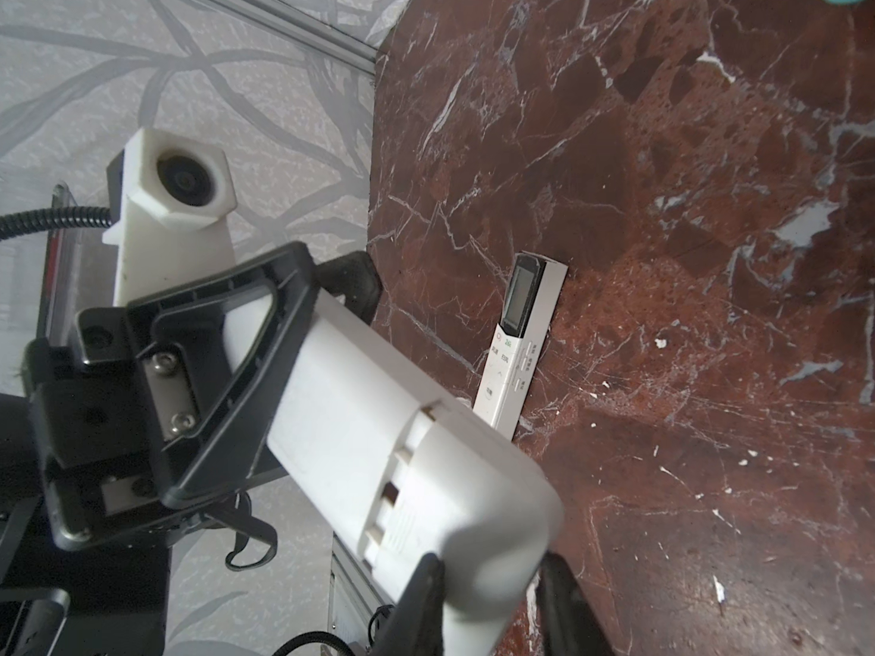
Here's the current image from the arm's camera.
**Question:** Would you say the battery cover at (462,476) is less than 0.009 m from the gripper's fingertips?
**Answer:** No

